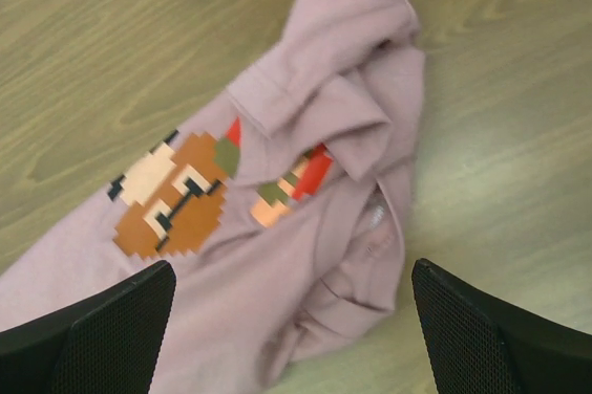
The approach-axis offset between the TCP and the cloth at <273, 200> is 0.102 meters.
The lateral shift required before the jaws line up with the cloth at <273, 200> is 0.015 meters left.
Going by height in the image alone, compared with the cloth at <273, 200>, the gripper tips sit lower.
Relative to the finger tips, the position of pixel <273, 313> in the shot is lower.
